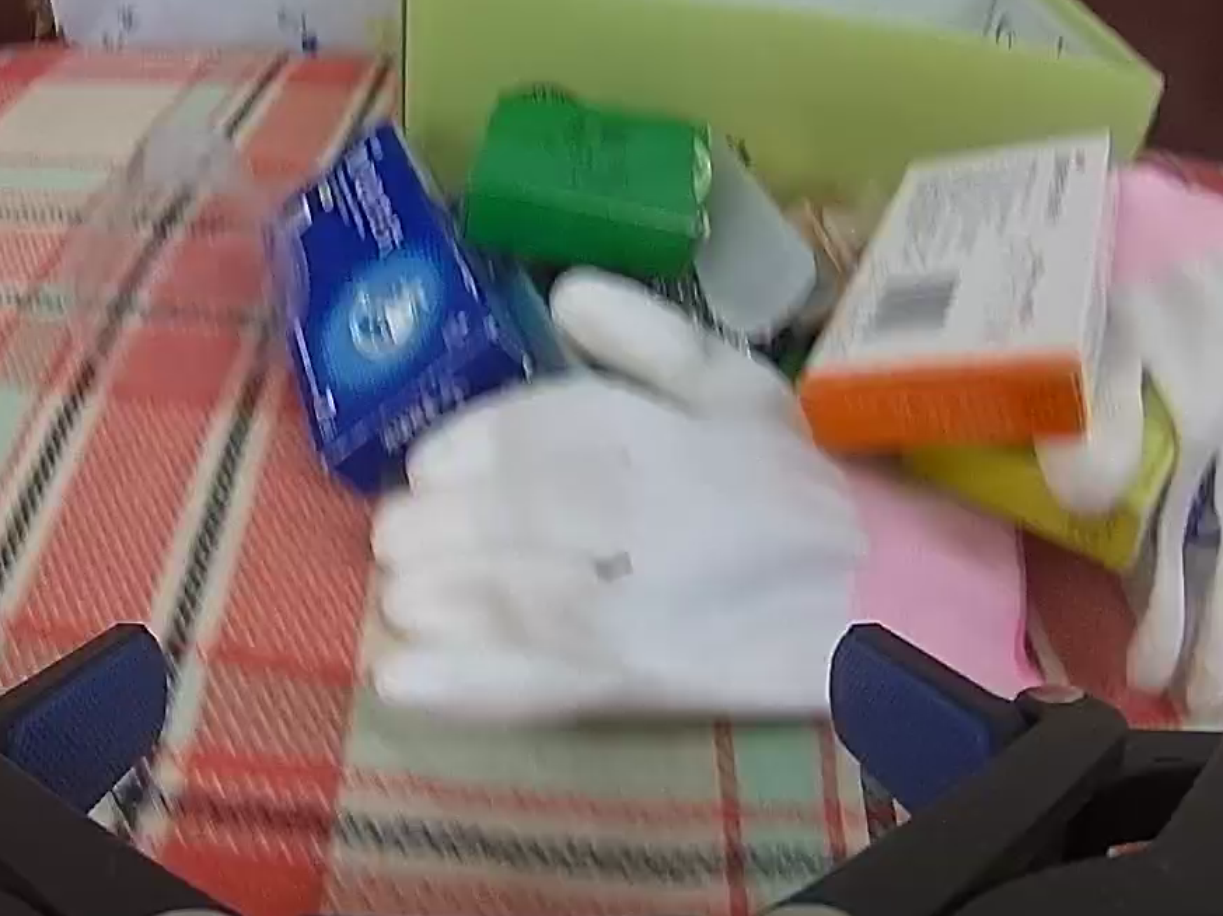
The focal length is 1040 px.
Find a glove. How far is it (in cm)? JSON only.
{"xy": [646, 541], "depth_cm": 20.5}
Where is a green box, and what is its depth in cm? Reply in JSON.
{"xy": [832, 41], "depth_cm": 31.8}
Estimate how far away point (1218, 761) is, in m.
0.070
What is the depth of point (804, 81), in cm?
32.9
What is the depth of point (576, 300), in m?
0.241
